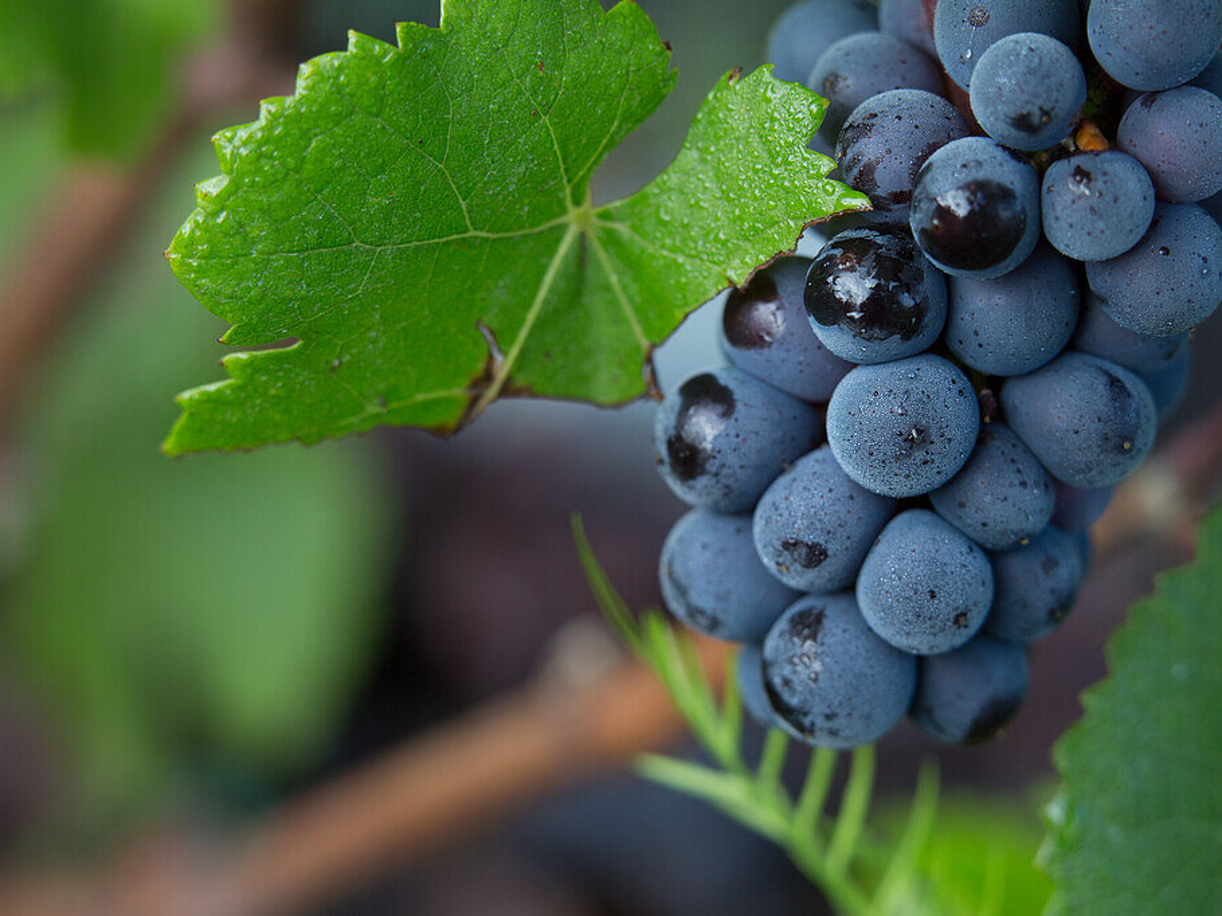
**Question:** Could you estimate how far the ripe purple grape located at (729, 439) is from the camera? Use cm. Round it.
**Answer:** 15 cm

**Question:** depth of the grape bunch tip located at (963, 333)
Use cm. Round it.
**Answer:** 14 cm

